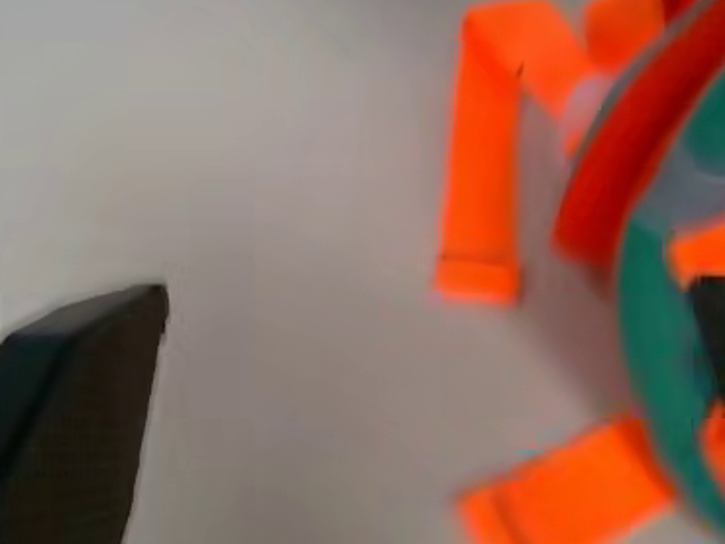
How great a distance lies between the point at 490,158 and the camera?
28.6cm

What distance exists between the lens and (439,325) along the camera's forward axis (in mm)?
240

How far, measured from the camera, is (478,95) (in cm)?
30.5

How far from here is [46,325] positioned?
77 mm

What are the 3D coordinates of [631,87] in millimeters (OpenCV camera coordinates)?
(54, -37, 155)

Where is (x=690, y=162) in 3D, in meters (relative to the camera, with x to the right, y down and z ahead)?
(0.062, -0.021, 0.145)

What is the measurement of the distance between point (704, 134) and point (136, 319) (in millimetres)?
107

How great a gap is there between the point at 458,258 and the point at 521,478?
0.254ft

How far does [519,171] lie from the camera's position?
0.282m

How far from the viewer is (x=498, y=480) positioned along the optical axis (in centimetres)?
20.6

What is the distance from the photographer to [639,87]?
0.154 m

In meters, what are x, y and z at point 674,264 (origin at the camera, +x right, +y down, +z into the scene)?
(0.064, -0.002, 0.157)

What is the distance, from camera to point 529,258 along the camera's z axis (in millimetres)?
257

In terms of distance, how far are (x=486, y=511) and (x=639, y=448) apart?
0.047 meters

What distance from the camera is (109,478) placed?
0.079 metres
